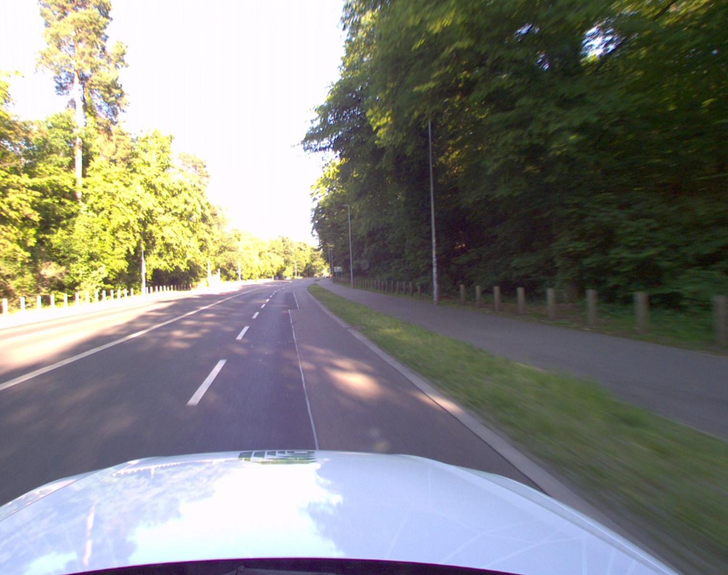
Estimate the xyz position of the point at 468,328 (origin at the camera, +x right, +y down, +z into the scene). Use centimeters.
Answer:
(260, 104, 1331)

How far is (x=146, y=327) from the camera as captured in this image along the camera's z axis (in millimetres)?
13994

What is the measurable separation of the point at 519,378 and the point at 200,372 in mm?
4787

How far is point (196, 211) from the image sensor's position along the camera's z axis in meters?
50.5

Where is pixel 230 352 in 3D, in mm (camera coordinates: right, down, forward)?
(-2793, 1331, 9353)

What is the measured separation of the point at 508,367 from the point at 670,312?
324 inches

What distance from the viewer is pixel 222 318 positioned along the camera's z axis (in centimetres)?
1770

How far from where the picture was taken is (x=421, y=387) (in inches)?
269

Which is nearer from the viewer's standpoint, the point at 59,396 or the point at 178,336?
the point at 59,396

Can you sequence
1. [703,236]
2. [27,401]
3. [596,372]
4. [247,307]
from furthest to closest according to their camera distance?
1. [247,307]
2. [703,236]
3. [596,372]
4. [27,401]

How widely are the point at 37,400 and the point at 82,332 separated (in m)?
8.22

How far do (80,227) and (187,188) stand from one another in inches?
597

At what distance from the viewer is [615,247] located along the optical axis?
15.2m

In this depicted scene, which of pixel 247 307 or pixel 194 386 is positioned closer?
pixel 194 386

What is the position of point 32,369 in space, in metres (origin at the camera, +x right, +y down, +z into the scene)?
(-5.76, 1.43, 7.24)

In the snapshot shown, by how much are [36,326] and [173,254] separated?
3426 cm

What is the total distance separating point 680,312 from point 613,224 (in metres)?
2.69

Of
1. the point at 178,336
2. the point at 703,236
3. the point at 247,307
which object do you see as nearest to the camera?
the point at 178,336

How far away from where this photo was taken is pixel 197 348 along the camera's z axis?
978 centimetres

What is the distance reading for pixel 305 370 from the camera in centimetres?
766

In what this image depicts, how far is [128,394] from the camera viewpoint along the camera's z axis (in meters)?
5.85

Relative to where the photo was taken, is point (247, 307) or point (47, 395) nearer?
point (47, 395)

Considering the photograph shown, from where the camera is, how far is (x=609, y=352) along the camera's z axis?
9159mm
